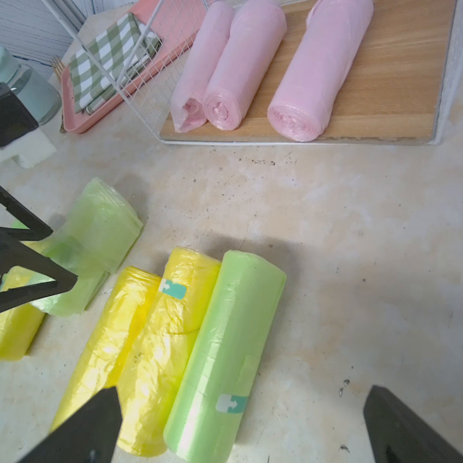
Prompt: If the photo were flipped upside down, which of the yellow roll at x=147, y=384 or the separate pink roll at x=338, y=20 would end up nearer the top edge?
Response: The yellow roll.

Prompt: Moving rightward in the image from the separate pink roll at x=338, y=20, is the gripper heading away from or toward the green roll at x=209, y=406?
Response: Away from.

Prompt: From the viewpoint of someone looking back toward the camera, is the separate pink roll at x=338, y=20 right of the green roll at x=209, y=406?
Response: No.

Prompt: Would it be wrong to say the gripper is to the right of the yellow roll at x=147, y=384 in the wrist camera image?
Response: No.

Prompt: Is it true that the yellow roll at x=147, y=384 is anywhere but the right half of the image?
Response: Yes.

